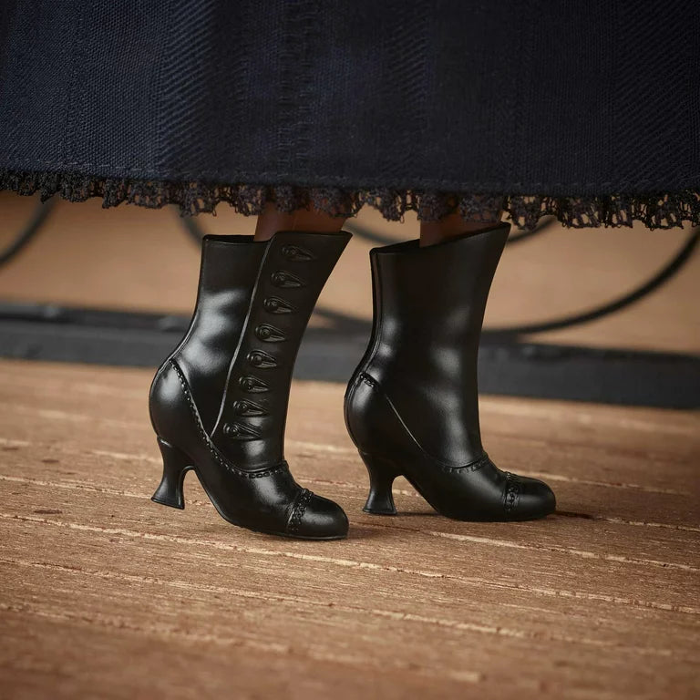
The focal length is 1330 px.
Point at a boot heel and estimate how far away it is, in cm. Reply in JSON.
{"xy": [171, 476], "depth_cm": 15.5}
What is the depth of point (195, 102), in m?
0.138
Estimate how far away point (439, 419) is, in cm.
16.1
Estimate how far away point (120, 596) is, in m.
0.133
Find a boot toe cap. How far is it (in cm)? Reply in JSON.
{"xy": [319, 519], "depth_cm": 15.1}
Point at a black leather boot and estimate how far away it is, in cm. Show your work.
Pixel: (245, 385)
Edge pixels: (234, 524), (256, 242)
Size in the image = √((256 - 234)² + (524 - 242)²) = 283 px
Real size ≈ 3.2 cm
Depth = focal length · real size / size in the image = 1330 · 3.2 / 283 = 15.0 cm
